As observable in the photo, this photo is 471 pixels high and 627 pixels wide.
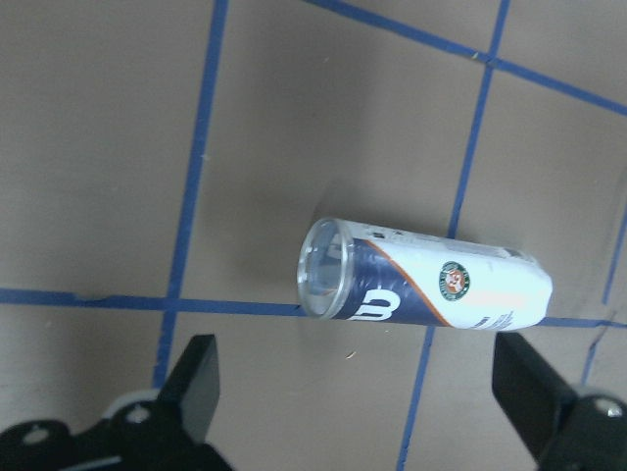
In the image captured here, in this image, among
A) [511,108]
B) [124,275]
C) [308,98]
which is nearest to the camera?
[124,275]

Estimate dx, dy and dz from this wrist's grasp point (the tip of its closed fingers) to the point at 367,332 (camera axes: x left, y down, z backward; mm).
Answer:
(-30, 49, -251)

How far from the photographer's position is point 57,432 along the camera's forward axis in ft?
0.312

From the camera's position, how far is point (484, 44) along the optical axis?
0.409m

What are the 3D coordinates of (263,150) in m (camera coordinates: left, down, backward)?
(0.044, -0.063, -0.347)

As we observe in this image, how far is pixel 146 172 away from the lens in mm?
317

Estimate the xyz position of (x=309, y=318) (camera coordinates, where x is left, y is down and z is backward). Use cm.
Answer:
(1.0, 7.1, -38.5)

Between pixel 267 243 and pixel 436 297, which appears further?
pixel 267 243

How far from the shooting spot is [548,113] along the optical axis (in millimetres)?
452

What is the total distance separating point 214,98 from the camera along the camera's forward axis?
1.072ft

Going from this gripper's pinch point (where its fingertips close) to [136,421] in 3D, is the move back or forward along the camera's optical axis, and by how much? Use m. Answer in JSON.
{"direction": "back", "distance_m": 0.063}

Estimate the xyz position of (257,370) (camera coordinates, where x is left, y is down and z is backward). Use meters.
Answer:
(0.052, 0.111, -0.374)

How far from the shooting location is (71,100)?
29.3cm

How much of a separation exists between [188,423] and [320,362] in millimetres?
292

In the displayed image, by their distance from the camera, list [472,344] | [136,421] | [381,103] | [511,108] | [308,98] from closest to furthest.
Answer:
1. [136,421]
2. [308,98]
3. [381,103]
4. [511,108]
5. [472,344]

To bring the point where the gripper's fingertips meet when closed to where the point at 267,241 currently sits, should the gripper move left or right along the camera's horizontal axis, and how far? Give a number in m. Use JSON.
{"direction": "left", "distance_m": 0.053}

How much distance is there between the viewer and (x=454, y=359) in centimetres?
45.7

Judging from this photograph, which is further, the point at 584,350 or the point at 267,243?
the point at 584,350

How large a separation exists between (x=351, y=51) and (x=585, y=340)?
16.79 inches

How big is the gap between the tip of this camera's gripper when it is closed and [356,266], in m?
0.152

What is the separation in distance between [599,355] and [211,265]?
478mm

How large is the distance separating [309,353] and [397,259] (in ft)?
0.407

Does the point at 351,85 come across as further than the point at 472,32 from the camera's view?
No

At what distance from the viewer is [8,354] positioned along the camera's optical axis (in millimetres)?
301

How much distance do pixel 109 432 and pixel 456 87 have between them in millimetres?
389

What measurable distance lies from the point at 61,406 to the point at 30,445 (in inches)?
10.78

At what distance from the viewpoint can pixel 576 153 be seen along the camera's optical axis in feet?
1.562
